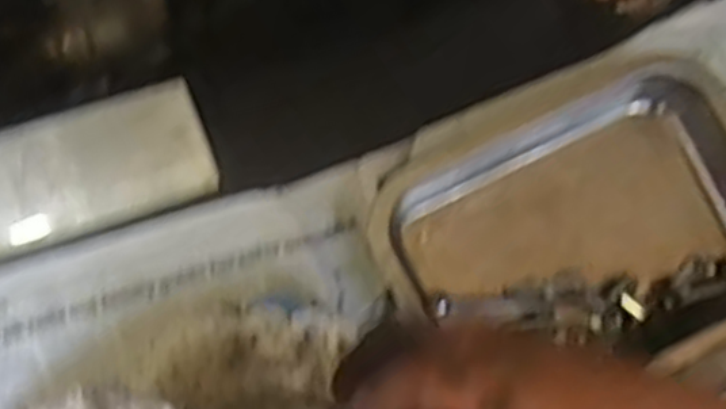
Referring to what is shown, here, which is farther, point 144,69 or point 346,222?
point 144,69

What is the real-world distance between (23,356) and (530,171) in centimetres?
36.6

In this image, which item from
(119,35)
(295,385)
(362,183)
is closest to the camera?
(295,385)

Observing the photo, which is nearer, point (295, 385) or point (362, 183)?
point (295, 385)

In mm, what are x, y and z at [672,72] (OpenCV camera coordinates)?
(205, -88, 679)

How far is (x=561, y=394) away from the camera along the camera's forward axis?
39.8 centimetres

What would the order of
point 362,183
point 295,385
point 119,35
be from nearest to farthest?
point 295,385, point 362,183, point 119,35

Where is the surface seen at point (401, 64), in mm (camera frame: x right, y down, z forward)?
(28, -110, 760)

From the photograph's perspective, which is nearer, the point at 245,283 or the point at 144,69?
the point at 245,283

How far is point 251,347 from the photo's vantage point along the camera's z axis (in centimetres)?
58.7

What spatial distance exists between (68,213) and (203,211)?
89 millimetres

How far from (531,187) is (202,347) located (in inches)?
10.11

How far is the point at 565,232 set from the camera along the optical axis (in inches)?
27.17

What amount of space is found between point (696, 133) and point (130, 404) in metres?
0.418

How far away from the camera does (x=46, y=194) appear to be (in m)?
0.598

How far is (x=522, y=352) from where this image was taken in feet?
1.321

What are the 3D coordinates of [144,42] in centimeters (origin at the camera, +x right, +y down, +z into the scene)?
(-19.5, -14.4, 82.3)

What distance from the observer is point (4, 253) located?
1.911 ft

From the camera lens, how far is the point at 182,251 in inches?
23.92

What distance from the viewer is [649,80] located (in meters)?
0.685

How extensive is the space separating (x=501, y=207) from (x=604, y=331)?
107 mm

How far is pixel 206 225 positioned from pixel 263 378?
0.107 metres

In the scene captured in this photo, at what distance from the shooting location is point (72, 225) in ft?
1.964
